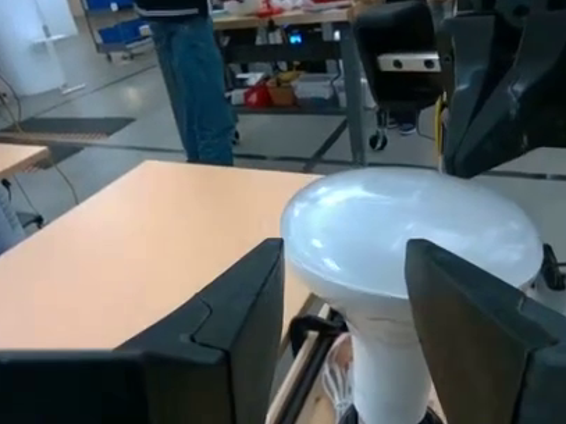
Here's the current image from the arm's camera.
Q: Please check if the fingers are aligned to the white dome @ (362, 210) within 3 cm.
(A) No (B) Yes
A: B
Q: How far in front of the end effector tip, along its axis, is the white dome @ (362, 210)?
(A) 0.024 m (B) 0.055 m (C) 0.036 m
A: B
